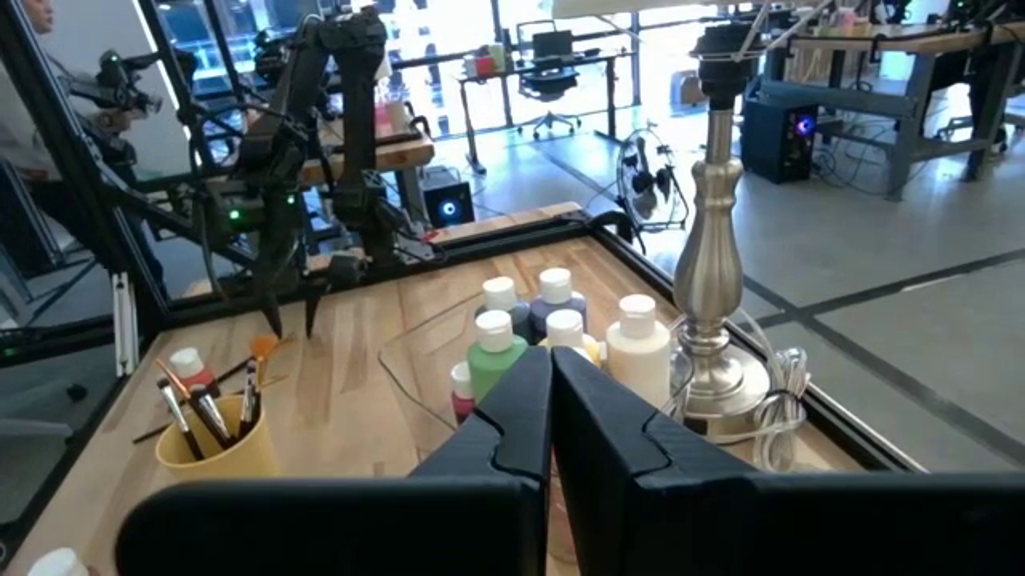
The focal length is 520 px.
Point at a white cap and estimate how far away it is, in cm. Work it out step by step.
Location: (492, 320)
Edge pixels: (494, 311), (494, 351)
Size in the image = 351 - 311 = 40 px
Real size ≈ 3.0 cm
Depth = focal length × real size / size in the image = 520 × 3.0 / 40 = 39.0 cm
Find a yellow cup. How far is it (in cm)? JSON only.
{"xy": [247, 461], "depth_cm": 40.8}
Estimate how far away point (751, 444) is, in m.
0.459
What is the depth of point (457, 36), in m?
3.498
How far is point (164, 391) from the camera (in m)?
0.439
